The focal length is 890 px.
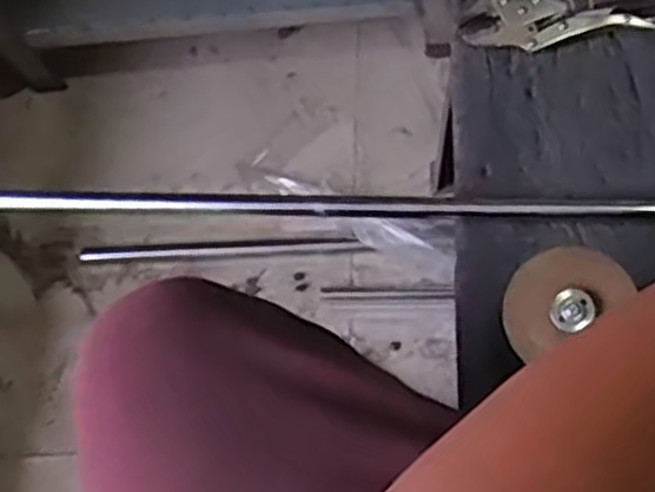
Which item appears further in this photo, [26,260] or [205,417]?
[26,260]

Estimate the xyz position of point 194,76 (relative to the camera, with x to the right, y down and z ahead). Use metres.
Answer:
(-0.179, -0.245, 1.309)

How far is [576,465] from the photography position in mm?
306

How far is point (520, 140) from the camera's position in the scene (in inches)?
29.73

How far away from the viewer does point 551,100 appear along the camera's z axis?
76.0 cm

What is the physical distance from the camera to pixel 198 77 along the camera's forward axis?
130.7 cm

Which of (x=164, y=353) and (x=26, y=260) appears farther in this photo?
(x=26, y=260)

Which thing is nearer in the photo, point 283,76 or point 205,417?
point 205,417

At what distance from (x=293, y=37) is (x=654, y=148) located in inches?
27.17

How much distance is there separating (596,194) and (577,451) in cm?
45.3

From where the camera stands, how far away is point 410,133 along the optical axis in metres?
1.244

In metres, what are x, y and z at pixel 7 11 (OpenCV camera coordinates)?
(-0.410, -0.314, 1.252)

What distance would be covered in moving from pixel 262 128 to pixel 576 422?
3.284 feet

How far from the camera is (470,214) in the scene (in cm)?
73.2

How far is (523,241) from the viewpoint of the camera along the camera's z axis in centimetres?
72.1

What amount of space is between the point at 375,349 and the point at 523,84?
1.557 ft

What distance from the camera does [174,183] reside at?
1.257m

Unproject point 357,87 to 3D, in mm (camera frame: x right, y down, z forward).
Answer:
(49, -226, 1266)

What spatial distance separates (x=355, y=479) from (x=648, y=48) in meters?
0.465

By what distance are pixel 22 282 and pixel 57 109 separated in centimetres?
26.2

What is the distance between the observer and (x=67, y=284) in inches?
49.70
